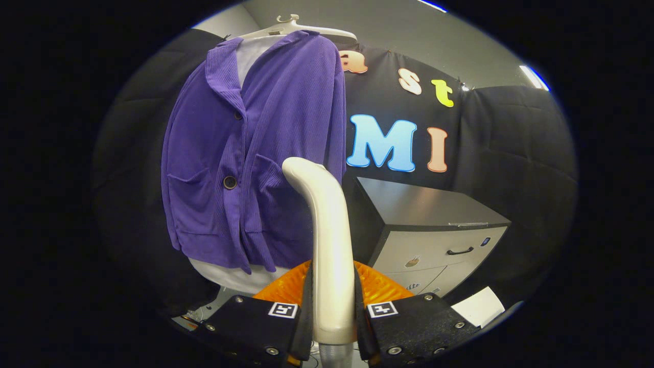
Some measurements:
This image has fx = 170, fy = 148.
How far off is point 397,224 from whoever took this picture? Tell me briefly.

29.0 cm, roughly.

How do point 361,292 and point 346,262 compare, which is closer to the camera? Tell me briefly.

Point 361,292 is nearer.

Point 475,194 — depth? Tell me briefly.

About 74.0 cm from the camera.

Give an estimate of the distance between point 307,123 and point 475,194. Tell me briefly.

About 104.0 cm, straight-line.

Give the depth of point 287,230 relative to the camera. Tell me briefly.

27.6 cm.

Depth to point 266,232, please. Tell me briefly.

Estimated at 26.9 cm.

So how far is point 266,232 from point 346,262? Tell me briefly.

That's roughly 20.5 cm.

